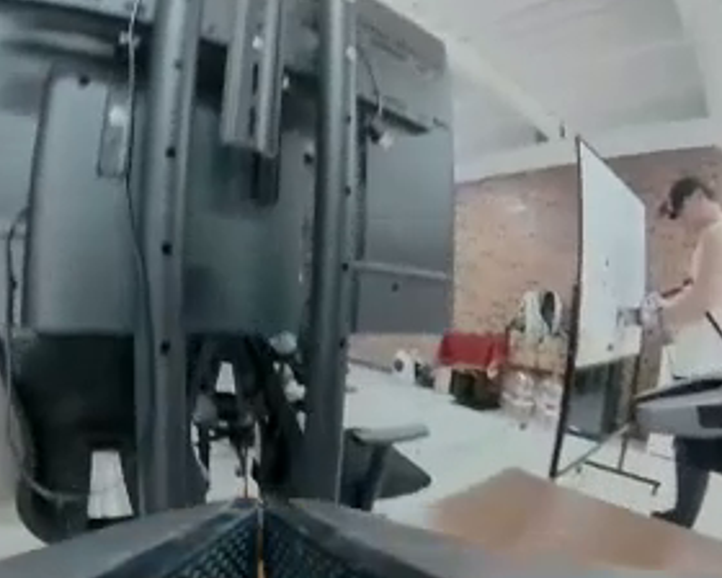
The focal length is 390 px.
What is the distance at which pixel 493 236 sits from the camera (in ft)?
14.154

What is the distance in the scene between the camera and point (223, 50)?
0.416 meters

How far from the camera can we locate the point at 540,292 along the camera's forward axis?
3.643 meters

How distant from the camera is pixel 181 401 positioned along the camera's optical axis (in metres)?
0.335

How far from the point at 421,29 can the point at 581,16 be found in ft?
7.657

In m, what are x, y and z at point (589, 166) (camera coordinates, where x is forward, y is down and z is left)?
(1.522, -0.497, -0.935)

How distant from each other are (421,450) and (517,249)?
2.455 metres

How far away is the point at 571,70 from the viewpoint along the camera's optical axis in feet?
9.653

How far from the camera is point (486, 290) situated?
427.9 cm

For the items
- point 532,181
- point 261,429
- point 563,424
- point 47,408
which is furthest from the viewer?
point 532,181

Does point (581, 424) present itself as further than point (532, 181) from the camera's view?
No

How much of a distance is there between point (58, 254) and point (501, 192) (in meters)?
4.509

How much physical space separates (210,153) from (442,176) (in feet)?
1.695

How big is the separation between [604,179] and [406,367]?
340.8 centimetres

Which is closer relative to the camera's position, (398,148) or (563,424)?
(398,148)

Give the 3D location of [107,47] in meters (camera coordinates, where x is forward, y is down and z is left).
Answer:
(0.357, -0.293, 0.280)

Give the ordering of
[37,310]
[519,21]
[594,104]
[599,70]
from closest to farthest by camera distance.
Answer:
[37,310] → [519,21] → [599,70] → [594,104]

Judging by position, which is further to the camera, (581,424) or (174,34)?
(581,424)

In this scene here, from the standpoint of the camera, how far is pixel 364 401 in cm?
368.5

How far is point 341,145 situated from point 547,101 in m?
3.852

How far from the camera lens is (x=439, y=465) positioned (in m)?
2.372

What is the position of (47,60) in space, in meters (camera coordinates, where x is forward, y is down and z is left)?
(0.339, -0.289, 0.356)

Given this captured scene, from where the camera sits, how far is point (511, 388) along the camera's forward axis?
11.786 feet
